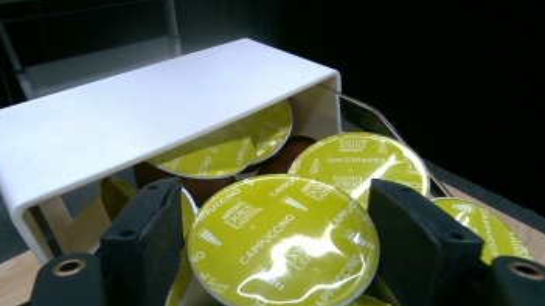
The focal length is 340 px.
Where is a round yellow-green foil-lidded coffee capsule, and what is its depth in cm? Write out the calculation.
Pixel: (350, 157)
Endpoints: (316, 144), (426, 194)
Span in pixels = √((426 − 316)² + (194 − 144)²) = 121 px
Real span ≈ 4.8 cm
Depth = focal length × real span ÷ span in pixels = 340 × 4.8 ÷ 121 = 13.5 cm
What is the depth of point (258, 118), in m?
0.162
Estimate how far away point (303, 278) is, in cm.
7.5
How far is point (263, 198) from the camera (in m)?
0.092
